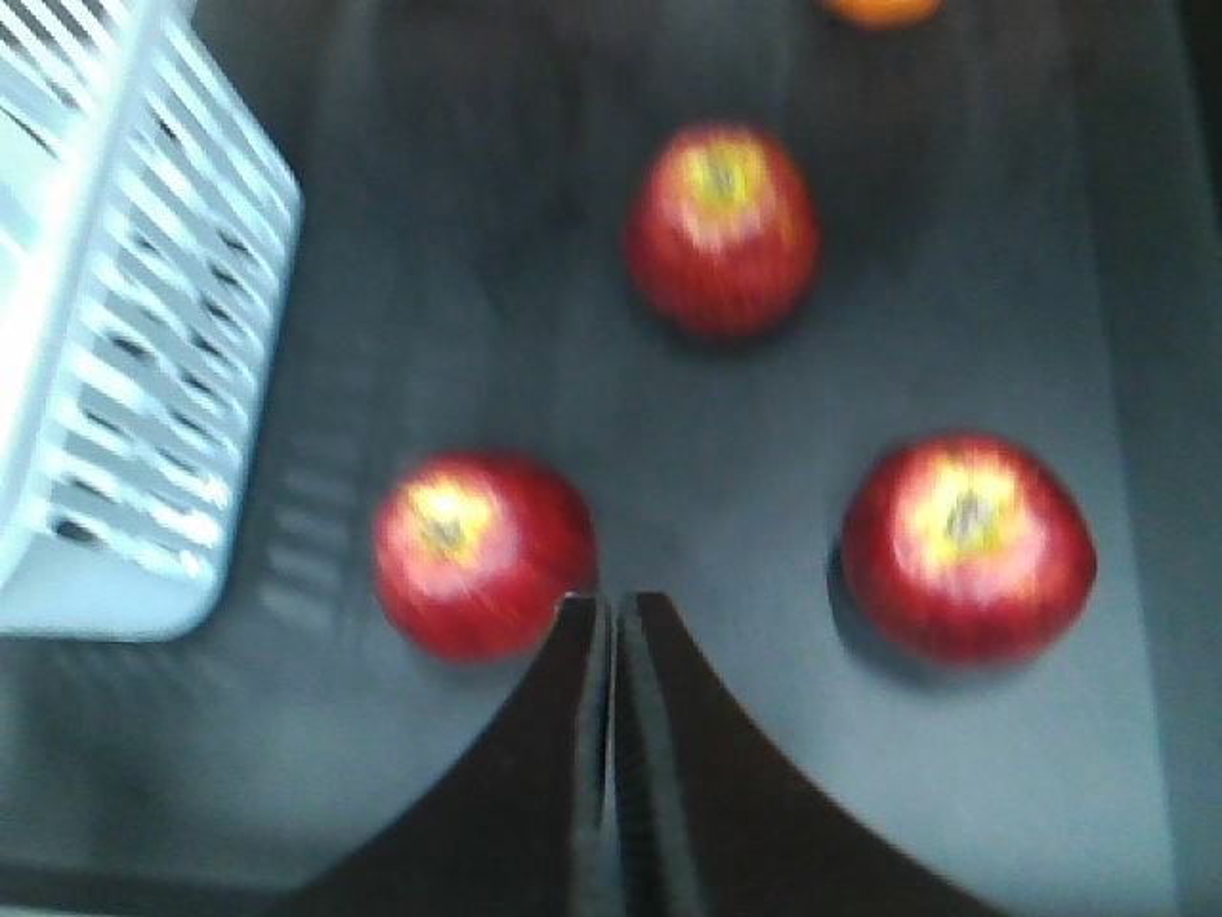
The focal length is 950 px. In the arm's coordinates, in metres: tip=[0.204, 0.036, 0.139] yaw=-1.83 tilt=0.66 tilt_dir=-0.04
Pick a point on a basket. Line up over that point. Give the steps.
Basket: pixel (149, 205)
Spot straight below the gripper: (705, 685)
Offset right in the image ≈ -0.174 m
Offset up in the image ≈ 0.148 m
Image right, in the arm's axes = (cos(yaw), sin(yaw)) = (cos(-1.83), sin(-1.83)) = (-0.256, -0.967)
Image up, in the arm's axes = (-sin(yaw), cos(yaw)) = (0.967, -0.256)
Move = offset right × image right + offset up × image up = -0.174 × (-0.256, -0.967) + 0.148 × (0.967, -0.256) = (0.188, 0.130) m
Target = tip + move = (0.204, 0.036) + (0.188, 0.130) = (0.392, 0.166) m
Length of the move = √(0.188² + 0.130²) = 0.229 m
Lined up before the move (within 0.02 m)? 0.229 ≥ 0.02, so no
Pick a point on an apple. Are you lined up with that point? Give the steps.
Apple: pixel (965, 543)
Spot straight below the gripper: (705, 685)
Offset right in the image ≈ 0.079 m
Offset up in the image ≈ 0.039 m
Image right, in the arm's axes = (cos(yaw), sin(yaw)) = (cos(-1.83), sin(-1.83)) = (-0.256, -0.967)
Image up, in the arm's axes = (-sin(yaw), cos(yaw)) = (0.967, -0.256)
Move = offset right × image right + offset up × image up = 0.079 × (-0.256, -0.967) + 0.039 × (0.967, -0.256) = (0.017, -0.086) m
Target = tip + move = (0.204, 0.036) + (0.017, -0.086) = (0.221, -0.050) m
Length of the move = √(0.017² + (-0.086)²) = 0.088 m
Lined up (within 0.02 m)? 0.088 ≥ 0.02, so no
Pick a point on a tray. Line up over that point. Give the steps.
Tray: pixel (1003, 161)
Spot straight below the gripper: (705, 685)
Offset right in the image ≈ 0.123 m
Offset up in the image ≈ 0.211 m
Image right, in the arm's axes = (cos(yaw), sin(yaw)) = (cos(-1.83), sin(-1.83)) = (-0.256, -0.967)
Image up, in the arm's axes = (-sin(yaw), cos(yaw)) = (0.967, -0.256)
Move = offset right × image right + offset up × image up = 0.123 × (-0.256, -0.967) + 0.211 × (0.967, -0.256) = (0.173, -0.173) m
Target = tip + move = (0.204, 0.036) + (0.173, -0.173) = (0.377, -0.137) m
Length of the move = √(0.173² + (-0.173)²) = 0.245 m
Lined up before the move (within 0.02 m)? 0.245 ≥ 0.02, so no
